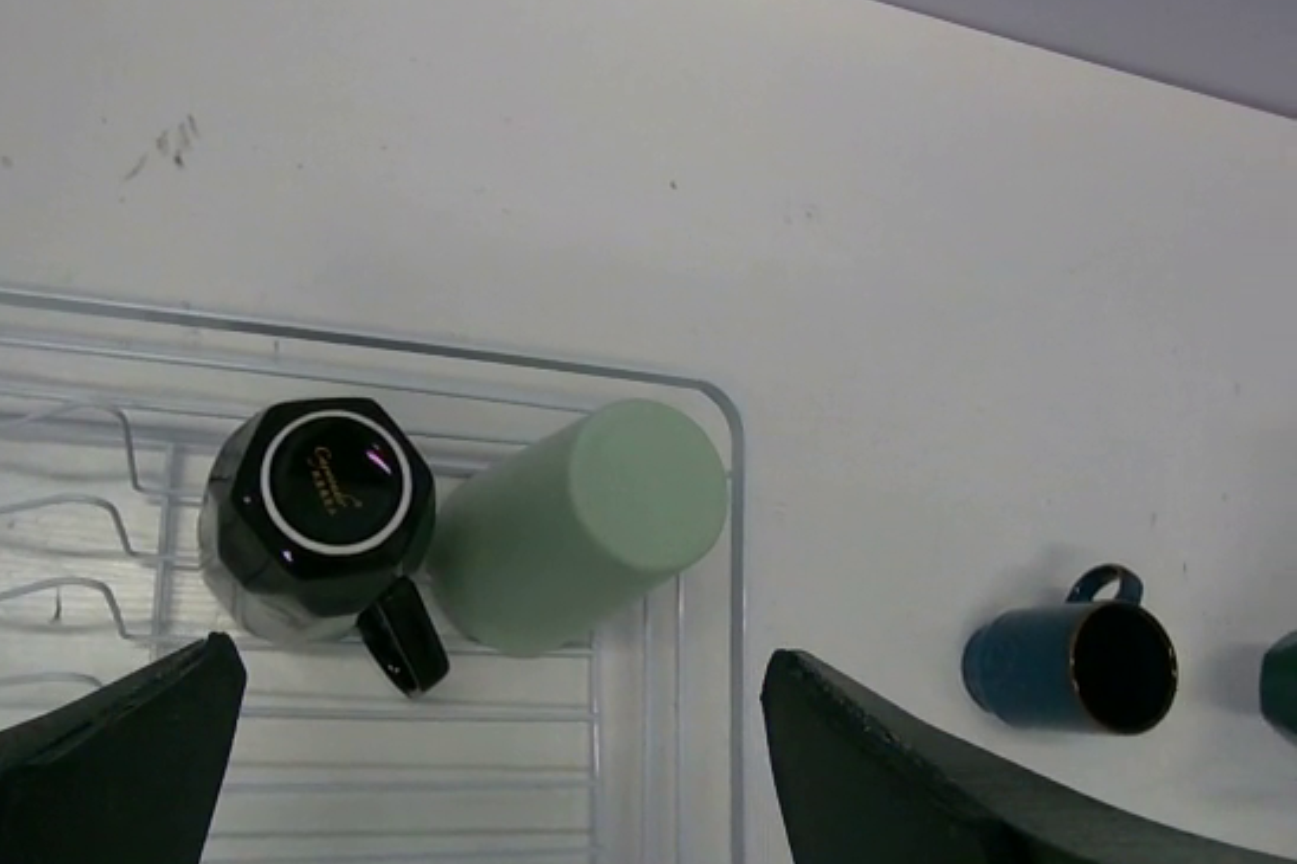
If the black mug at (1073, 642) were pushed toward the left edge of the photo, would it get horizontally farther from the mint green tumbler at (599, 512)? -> no
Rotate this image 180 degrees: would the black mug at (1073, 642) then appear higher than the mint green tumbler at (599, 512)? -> yes
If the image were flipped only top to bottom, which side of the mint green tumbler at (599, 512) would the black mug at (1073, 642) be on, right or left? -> right
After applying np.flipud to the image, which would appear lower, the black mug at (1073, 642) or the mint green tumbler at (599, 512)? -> the mint green tumbler
